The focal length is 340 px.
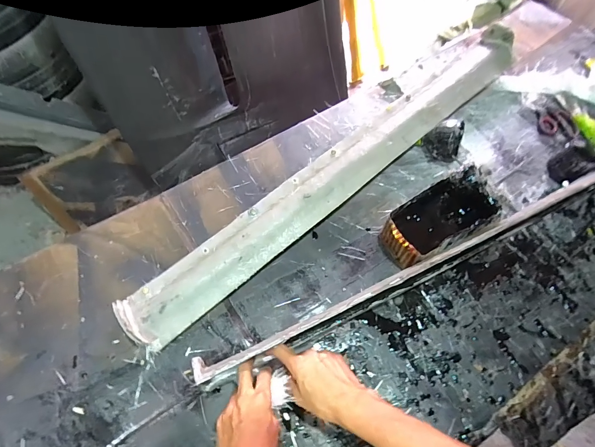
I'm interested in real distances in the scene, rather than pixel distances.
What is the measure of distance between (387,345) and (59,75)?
1499mm

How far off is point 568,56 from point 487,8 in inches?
44.82

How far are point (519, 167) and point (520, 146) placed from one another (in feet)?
0.180

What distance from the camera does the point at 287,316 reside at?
59.2cm

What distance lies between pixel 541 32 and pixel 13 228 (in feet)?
6.345

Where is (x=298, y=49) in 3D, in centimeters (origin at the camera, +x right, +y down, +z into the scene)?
(0.6, -61.2, 119.0)

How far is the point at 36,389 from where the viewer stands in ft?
1.686

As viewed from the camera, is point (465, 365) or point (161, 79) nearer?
point (465, 365)

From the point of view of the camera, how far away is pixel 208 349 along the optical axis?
1.815ft

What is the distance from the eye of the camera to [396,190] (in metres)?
0.701

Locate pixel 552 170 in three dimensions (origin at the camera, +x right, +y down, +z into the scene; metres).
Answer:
(0.526, -0.109, 0.699)

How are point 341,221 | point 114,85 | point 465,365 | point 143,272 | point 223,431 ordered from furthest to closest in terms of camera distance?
point 114,85, point 341,221, point 143,272, point 465,365, point 223,431

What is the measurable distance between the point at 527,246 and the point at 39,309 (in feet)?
2.914

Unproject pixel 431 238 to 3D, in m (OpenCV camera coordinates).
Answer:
(0.256, 0.028, 0.649)

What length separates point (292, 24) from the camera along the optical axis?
1122 millimetres

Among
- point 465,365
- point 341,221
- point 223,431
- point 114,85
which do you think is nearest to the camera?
point 223,431

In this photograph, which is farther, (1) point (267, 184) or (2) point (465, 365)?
(1) point (267, 184)

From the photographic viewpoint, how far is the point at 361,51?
72.09 inches

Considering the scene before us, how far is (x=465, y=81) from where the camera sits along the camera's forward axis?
0.774m

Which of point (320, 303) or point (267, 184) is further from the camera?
point (267, 184)

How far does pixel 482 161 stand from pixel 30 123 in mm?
1347

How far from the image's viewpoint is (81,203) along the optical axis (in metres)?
1.251

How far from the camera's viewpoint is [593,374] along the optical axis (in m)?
0.562
